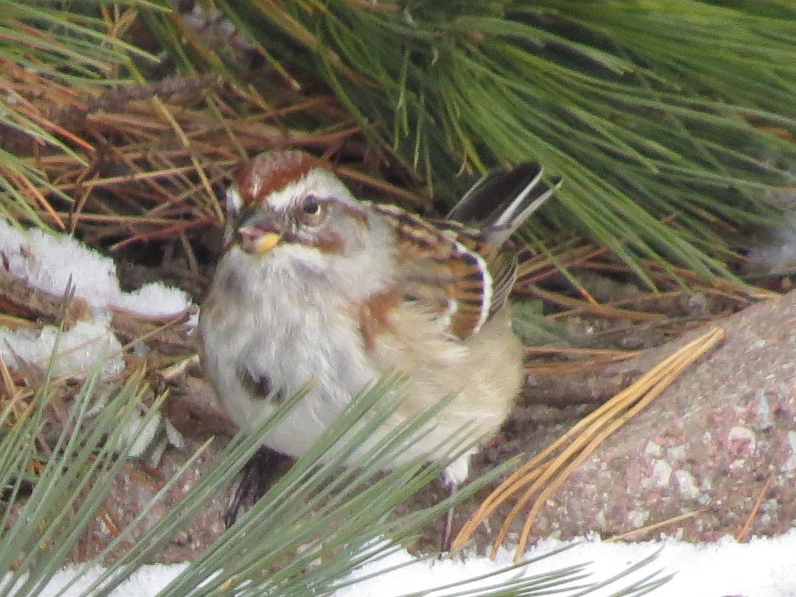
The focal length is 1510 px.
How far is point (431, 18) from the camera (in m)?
0.327
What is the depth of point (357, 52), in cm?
33.9
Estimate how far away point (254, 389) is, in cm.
31.0
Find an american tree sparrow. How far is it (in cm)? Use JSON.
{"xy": [365, 306], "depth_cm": 31.9}
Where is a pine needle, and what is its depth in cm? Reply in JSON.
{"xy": [580, 444], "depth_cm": 31.7}
